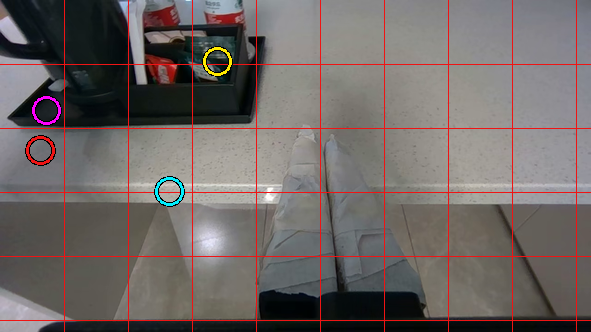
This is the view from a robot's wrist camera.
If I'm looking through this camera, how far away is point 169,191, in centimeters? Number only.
36.1
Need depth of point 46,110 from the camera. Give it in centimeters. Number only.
44.3
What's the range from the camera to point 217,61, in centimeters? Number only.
42.2
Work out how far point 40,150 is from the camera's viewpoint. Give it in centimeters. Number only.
39.3
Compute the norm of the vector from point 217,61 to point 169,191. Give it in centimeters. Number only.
19.4
